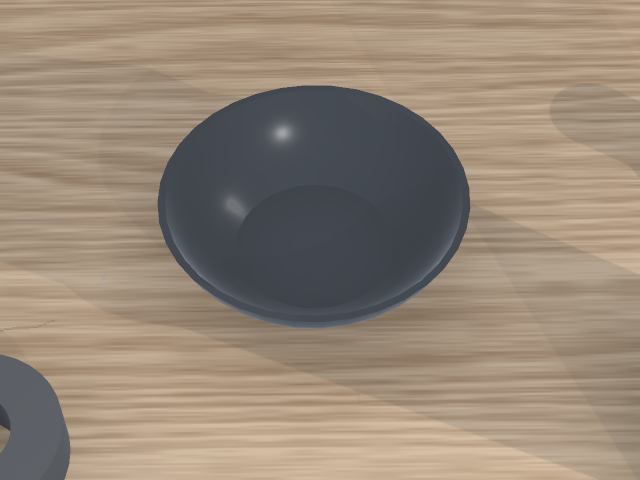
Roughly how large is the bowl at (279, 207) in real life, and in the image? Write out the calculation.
Physical size ≈ 12.1 cm
Edges: (158, 207), (469, 207)
Apparent size = 469 - 158 = 311 px
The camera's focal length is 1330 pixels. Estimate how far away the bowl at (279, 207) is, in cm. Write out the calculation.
Distance from the camera = focal length * physical size / apparent size = 1330 * 12.1 / 311 = 51.7 cm
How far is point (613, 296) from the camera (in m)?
0.531
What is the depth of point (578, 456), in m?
0.486
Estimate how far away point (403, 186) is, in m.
0.552
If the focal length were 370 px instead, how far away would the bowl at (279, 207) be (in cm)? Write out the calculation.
Distance from the camera = focal length * physical size / apparent size = 370 * 12.1 / 311 = 14.4 cm
